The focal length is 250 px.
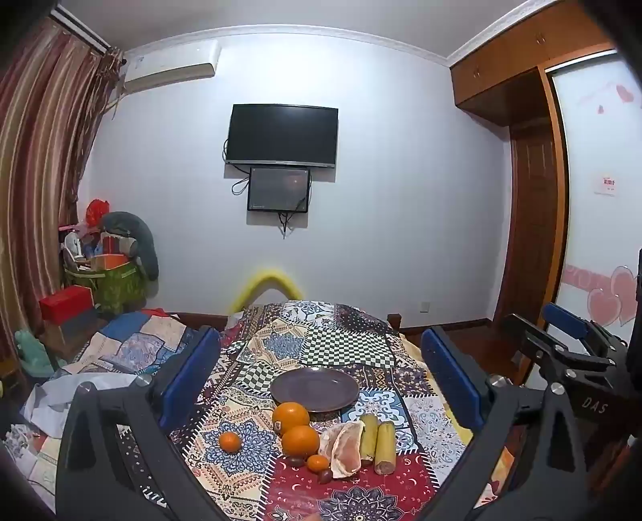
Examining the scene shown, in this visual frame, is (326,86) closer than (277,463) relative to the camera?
No

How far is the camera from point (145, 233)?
4.573 feet

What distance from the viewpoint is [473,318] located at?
206.9 cm

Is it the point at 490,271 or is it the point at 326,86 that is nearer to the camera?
the point at 326,86

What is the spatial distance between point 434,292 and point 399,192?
2.924 ft

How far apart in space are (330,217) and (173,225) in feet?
3.703

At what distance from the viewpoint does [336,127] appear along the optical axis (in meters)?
1.498

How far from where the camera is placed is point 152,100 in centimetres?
130.6

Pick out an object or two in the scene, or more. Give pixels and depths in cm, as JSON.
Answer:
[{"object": "patchwork-covered tabletop", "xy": [345, 345], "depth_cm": 73.7}, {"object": "small tangerine", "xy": [230, 442], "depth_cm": 28.9}, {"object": "purple plate", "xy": [315, 390], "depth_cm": 49.9}]

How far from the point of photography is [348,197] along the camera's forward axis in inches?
65.65

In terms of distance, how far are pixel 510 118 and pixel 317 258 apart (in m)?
2.154

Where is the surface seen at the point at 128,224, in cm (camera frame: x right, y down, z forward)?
(-134.0, -23.4, 131.0)

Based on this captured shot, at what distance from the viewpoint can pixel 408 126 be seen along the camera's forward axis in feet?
5.324

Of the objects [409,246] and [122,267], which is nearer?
[122,267]

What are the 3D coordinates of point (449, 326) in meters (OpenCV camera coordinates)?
(1.186, 0.638, 2.017)

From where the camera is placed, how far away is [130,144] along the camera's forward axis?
1.342 meters

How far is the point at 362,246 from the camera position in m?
1.749

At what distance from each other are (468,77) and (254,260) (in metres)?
2.263
